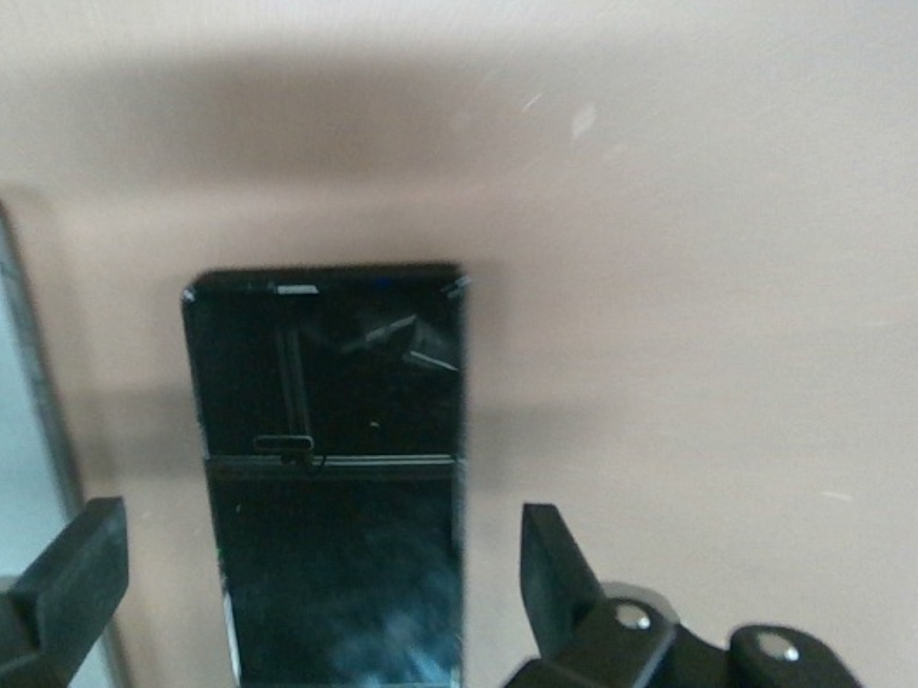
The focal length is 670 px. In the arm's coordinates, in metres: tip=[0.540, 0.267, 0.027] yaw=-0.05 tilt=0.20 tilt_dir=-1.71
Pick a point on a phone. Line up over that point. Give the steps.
Phone: at (328, 447)
Spot straight below the gripper: (335, 484)
Gap right in the picture ≈ -0.002 m
Gap up in the picture ≈ 0.011 m
Picture right, in the arm's axes = (cos(yaw), sin(yaw)) = (cos(-0.05), sin(-0.05)) = (0.999, -0.050)
Picture up, in the arm's axes = (-sin(yaw), cos(yaw)) = (0.050, 0.999)
Move = gap right × picture right + gap up × picture up = -0.002 × (0.999, -0.050) + 0.011 × (0.050, 0.999) = (-0.001, 0.011) m
Target = tip + move = (0.540, 0.267) + (-0.001, 0.011) = (0.539, 0.278) m
Distance to move = √((-0.001)² + 0.011²) = 0.011 m
Lined up before the move (within 0.02 m)? 0.011 < 0.02, so yes
